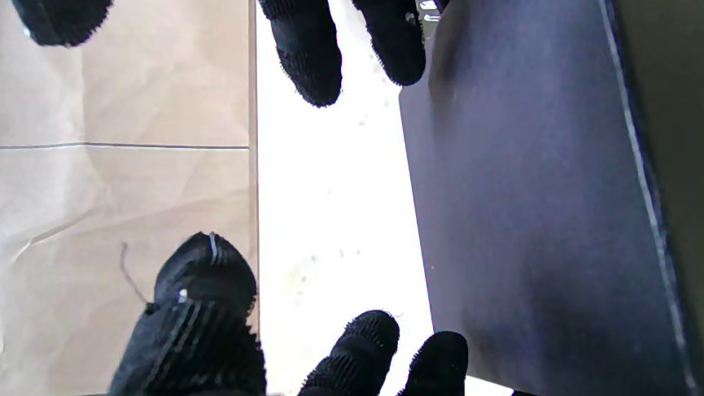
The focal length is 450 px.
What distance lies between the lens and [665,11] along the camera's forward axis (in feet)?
0.296

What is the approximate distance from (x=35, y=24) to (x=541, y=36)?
0.110 metres

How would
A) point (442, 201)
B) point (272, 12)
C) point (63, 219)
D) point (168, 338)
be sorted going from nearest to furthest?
point (168, 338) < point (272, 12) < point (442, 201) < point (63, 219)

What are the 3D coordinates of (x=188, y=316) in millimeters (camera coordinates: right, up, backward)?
(-26, -19, -68)

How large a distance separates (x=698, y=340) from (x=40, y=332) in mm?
450

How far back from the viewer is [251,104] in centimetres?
49.8

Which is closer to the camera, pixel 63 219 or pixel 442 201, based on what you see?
pixel 442 201

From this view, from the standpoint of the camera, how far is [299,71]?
0.546ft

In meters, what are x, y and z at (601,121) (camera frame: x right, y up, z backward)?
(0.052, 0.016, -0.094)

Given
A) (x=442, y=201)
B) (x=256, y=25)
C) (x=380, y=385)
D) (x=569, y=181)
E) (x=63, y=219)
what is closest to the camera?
(x=569, y=181)

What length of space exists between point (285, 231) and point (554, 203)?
0.360 meters

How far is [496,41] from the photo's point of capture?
0.433ft

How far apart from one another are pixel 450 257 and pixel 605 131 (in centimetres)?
8.6

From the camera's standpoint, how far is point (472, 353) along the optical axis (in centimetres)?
15.5

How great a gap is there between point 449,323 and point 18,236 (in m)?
0.405

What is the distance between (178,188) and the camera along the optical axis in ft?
1.450

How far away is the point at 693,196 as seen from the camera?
8.1cm

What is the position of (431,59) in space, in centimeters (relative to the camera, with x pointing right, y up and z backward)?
(3.2, 5.4, -18.2)

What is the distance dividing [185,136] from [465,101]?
14.91 inches

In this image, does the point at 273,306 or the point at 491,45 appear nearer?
the point at 491,45

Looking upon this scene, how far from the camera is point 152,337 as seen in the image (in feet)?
0.211

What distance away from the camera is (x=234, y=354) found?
0.214ft

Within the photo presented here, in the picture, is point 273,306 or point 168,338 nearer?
point 168,338
